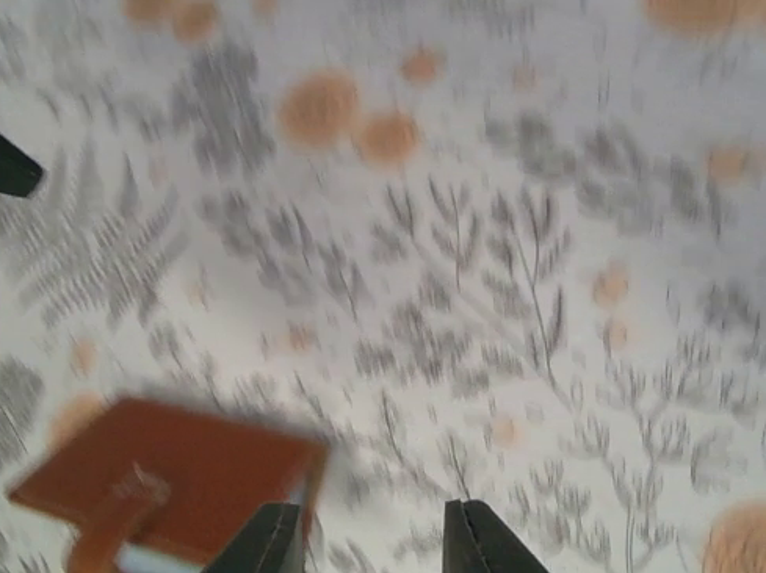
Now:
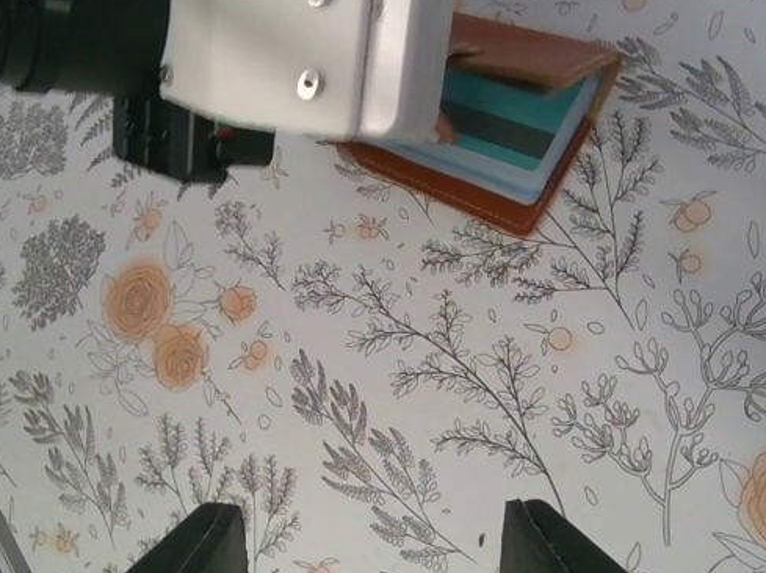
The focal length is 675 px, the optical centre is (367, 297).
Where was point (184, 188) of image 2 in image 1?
[115, 318]
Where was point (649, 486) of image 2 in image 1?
[611, 572]
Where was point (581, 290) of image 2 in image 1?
[515, 376]
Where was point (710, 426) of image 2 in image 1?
[661, 502]
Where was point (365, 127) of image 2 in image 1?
moved
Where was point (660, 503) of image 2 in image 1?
out of view
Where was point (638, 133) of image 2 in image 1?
[547, 211]
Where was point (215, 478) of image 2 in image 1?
out of view
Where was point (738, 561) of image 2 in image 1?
out of view
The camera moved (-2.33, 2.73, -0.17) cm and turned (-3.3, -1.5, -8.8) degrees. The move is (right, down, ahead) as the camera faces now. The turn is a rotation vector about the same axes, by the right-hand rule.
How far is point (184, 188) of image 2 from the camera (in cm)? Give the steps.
In image 1: (115, 318)
Lens distortion: small
Corrected for the turn = (115, 318) rotated by (3.3, 1.5, 8.8) degrees = (137, 242)
Parallax in y = 242 - 188 = 54 px
Pixels from centre = 242 - 297 = -55 px
Depth = (focal length * move down - pixels from centre * move ahead) / parallax = (675 * 2.73 - (-55) * (-0.17)) / 54 = (1842.75 - 9.35) / 54 = 1833.4 / 54 = 34.0 cm
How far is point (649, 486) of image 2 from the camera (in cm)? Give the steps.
In image 1: (611, 572)
Lens distortion: small
Corrected for the turn = (611, 572) rotated by (3.3, 1.5, 8.8) degrees = (584, 565)
Parallax in y = 565 - 486 = 79 px
Pixels from centre = 565 - 297 = 268 px
Depth = (focal length * move down - pixels from centre * move ahead) / parallax = (675 * 2.73 - 268 * (-0.17)) / 79 = (1842.75 - (-45.56)) / 79 = 1888.31 / 79 = 23.9 cm
